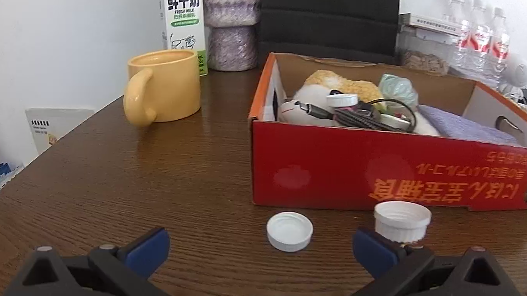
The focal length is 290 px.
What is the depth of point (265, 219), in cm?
20.6
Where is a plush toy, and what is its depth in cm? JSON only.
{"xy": [367, 91], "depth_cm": 31.0}
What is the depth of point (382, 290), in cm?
6.6
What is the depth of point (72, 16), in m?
0.645
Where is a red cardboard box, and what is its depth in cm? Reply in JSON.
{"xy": [302, 166], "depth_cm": 19.1}
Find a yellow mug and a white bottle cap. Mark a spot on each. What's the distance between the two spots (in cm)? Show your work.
Yellow mug: pixel (163, 91), depth ≈ 32.6 cm
White bottle cap: pixel (290, 230), depth ≈ 18.5 cm
Difference in the image plane ≈ 18.7 cm
Depth difference = 32.6 - 18.5 = 14.1 cm
Distance = √(difference in the image plane² + depth difference²) = √(18.7² + 14.1²) = 23.4 cm
